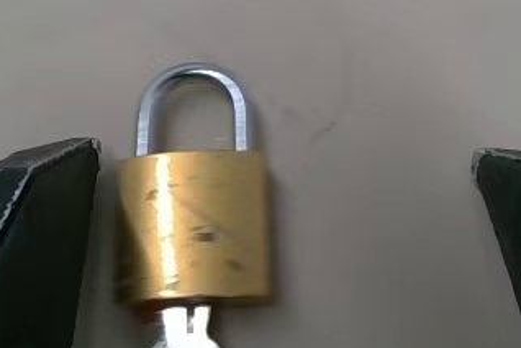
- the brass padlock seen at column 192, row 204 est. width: 0.9 inches
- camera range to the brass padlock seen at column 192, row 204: 3.7 inches
